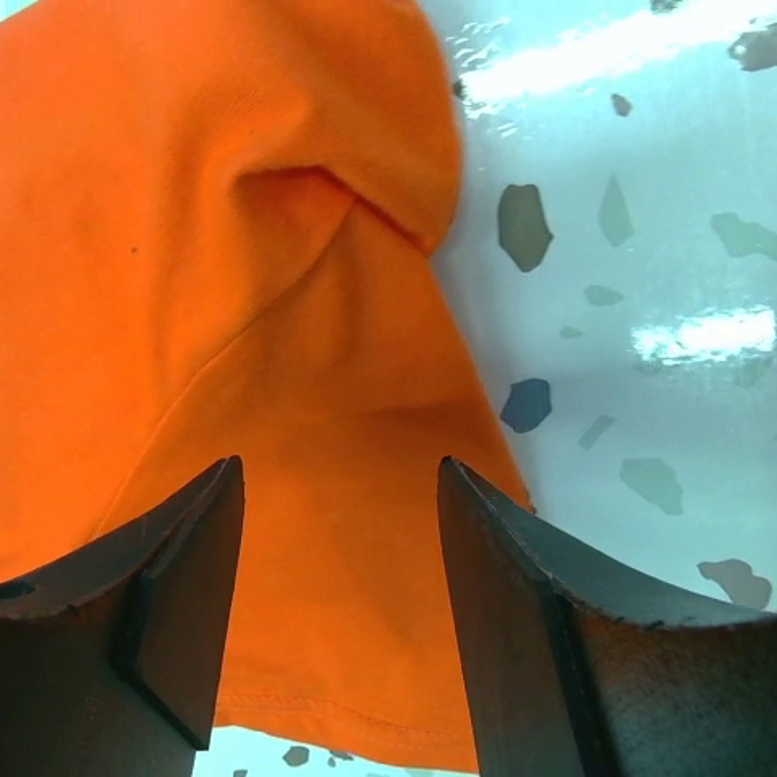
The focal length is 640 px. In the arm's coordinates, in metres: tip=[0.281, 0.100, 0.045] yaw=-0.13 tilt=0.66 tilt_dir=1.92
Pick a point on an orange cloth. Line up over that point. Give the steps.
Orange cloth: pixel (125, 242)
Spot straight below the gripper: (373, 435)
Gap right in the image ≈ -0.067 m
Gap up in the image ≈ 0.051 m
Image right, in the arm's axes = (cos(yaw), sin(yaw)) = (cos(-0.13), sin(-0.13)) = (0.992, -0.130)
Image up, in the arm's axes = (-sin(yaw), cos(yaw)) = (0.130, 0.992)
Move = gap right × image right + gap up × image up = -0.067 × (0.992, -0.130) + 0.051 × (0.130, 0.992) = (-0.060, 0.059) m
Goal = tip + move = (0.281, 0.100) + (-0.060, 0.059) = (0.221, 0.159) m
Distance to move = √((-0.060)² + 0.059²) = 0.084 m
Lined up already (within 0.02 m)? 0.084 ≥ 0.02, so no
